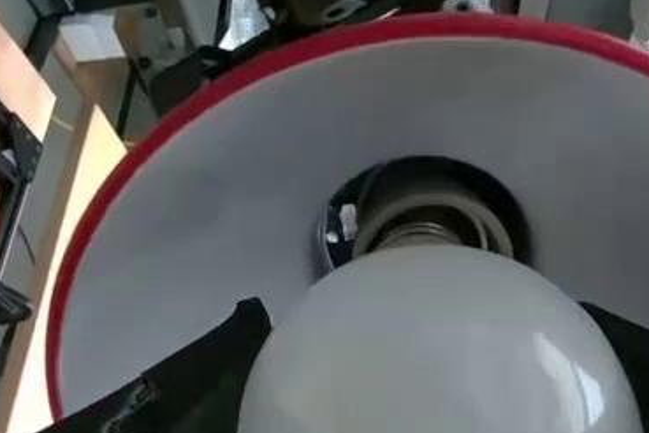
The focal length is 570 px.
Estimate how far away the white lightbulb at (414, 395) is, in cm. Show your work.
Real size ≈ 5.4 cm
Endpoints: (245, 395), (634, 395)
Size in pixels = 634 - 245 = 389 px
Distance from the camera = focal length · real size / size in pixels = 570 · 5.4 / 389 = 7.9 cm
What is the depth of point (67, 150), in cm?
91.0
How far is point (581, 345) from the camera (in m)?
0.078
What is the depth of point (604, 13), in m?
3.890
